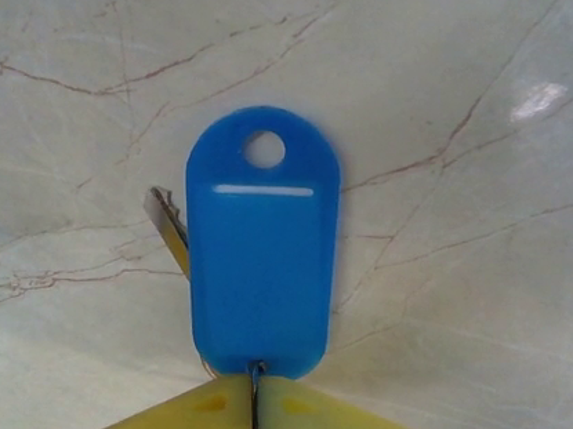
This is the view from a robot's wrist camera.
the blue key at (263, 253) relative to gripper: 0.1 cm to the right / 2.9 cm up / 0.2 cm forward.
